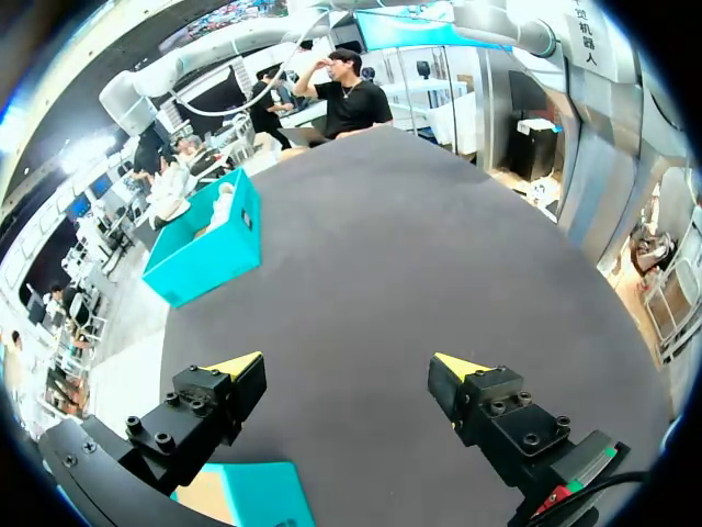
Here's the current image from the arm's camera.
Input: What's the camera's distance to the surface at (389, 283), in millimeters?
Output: Approx. 388mm
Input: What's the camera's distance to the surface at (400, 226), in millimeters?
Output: Approx. 470mm
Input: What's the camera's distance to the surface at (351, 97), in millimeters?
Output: Approx. 1123mm
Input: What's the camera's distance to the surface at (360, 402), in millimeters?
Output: Approx. 277mm
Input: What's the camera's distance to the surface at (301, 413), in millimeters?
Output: Approx. 282mm
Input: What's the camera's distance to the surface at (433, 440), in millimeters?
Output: Approx. 217mm
